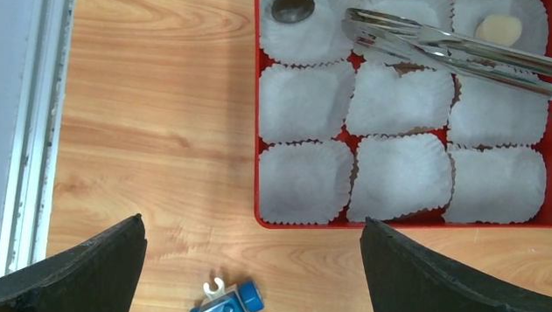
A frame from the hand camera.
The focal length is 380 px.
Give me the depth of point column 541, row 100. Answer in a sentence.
It's about 331 mm away.
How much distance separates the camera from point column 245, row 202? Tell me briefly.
Somewhere near 337 mm.
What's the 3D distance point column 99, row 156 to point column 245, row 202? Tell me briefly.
~139 mm
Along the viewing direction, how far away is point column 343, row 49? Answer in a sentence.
It's about 330 mm away.
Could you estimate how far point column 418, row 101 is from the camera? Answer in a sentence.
I'd say 324 mm.
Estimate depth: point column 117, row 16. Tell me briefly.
341 mm or so.
